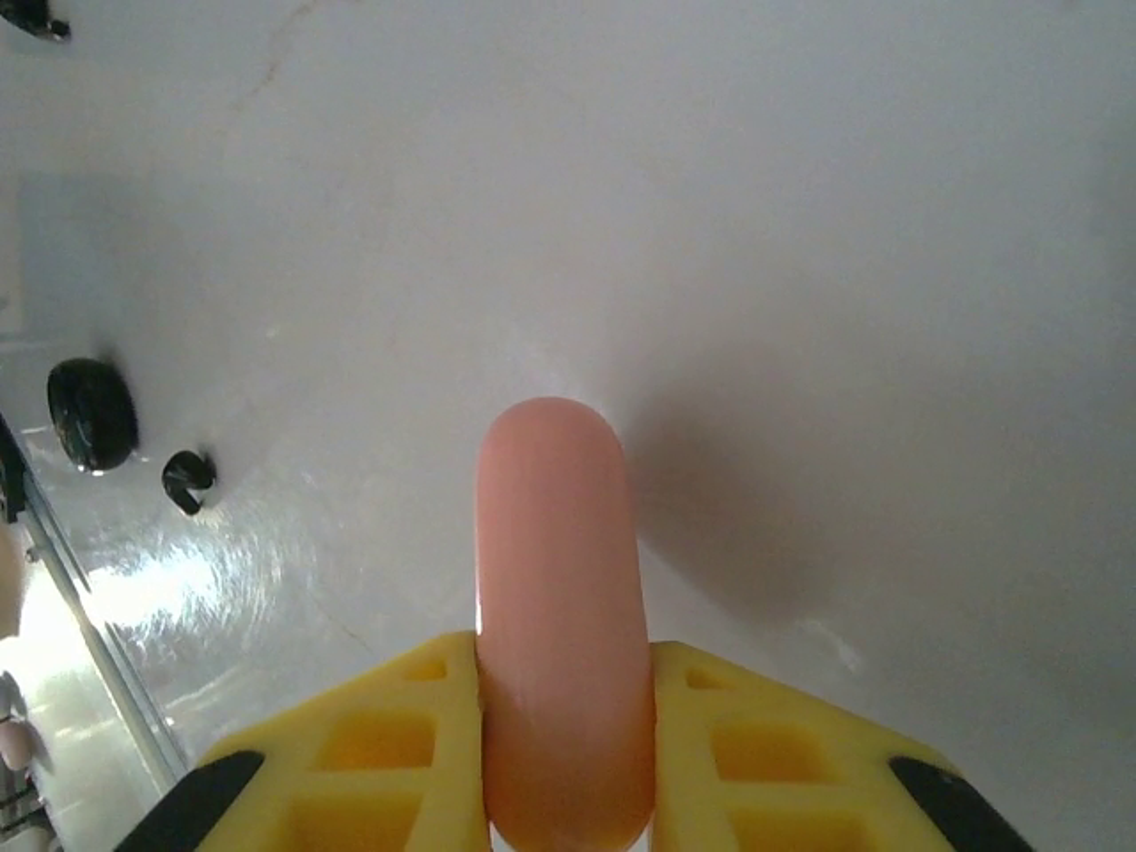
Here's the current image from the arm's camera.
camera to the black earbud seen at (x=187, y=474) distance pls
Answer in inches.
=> It's roughly 9.5 in from the lens.
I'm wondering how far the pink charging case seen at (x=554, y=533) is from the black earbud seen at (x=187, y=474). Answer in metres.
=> Straight line: 0.206 m.
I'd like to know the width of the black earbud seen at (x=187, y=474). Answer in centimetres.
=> Something like 1.5 cm.
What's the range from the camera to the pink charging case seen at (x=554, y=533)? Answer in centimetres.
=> The camera is 8.2 cm from the pink charging case seen at (x=554, y=533).
